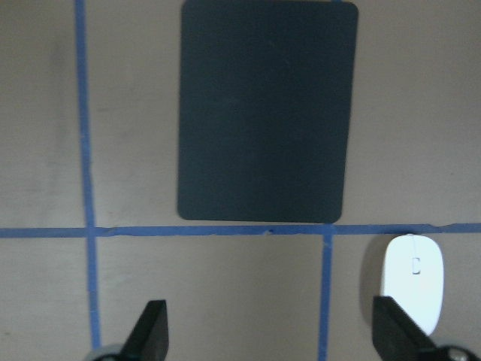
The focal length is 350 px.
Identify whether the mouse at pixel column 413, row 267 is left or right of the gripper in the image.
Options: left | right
right
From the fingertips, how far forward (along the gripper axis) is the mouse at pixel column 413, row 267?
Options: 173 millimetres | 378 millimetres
173 millimetres
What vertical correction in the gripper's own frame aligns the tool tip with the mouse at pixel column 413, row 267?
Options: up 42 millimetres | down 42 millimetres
down 42 millimetres
